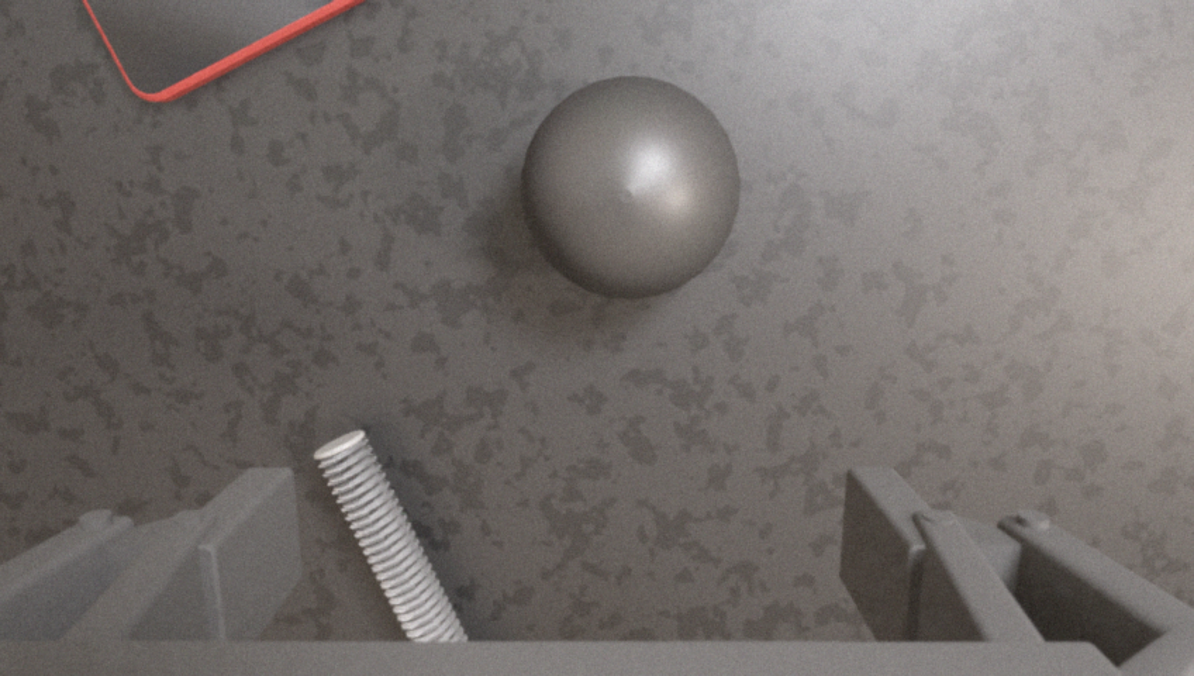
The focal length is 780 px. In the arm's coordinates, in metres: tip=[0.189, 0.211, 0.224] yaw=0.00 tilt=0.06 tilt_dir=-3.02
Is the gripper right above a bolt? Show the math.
Bolt: at (387, 540)
Where the gripper would land: (608, 351)
Offset right in the image ≈ -0.080 m
Offset up in the image ≈ -0.066 m
Image right, in the arm's axes = (cos(yaw), sin(yaw)) = (cos(0.00), sin(0.00)) = (1.000, 0.000)
Image up, in the arm's axes = (-sin(yaw), cos(yaw)) = (0.000, 1.000)
Move = offset right * image right + offset up * image up = -0.080 * (1.000, 0.000) + (-0.066) * (0.000, 1.000) = (-0.080, -0.066) m
New position = tip + move = (0.189, 0.211) + (-0.080, -0.066) = (0.109, 0.145) m
Length of the move = sqrt((-0.080)^2 + (-0.066)^2) = 0.104 m
Lined up (within 0.02 m)? 0.104 >= 0.02, so no
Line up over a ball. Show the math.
Ball: at (630, 188)
Where the gripper would land: (608, 351)
Offset right in the image ≈ 0.009 m
Offset up in the image ≈ 0.062 m
Image right, in the arm's axes = (cos(yaw), sin(yaw)) = (cos(0.00), sin(0.00)) = (1.000, 0.000)
Image up, in the arm's axes = (-sin(yaw), cos(yaw)) = (0.000, 1.000)
Move = offset right * image right + offset up * image up = 0.009 * (1.000, 0.000) + 0.062 * (0.000, 1.000) = (0.009, 0.062) m
New position = tip + move = (0.189, 0.211) + (0.009, 0.062) = (0.198, 0.273) m
Length of the move = sqrt(0.009^2 + 0.062^2) = 0.063 m
Lined up before moving (within 0.02 m)? 0.063 >= 0.02, so no
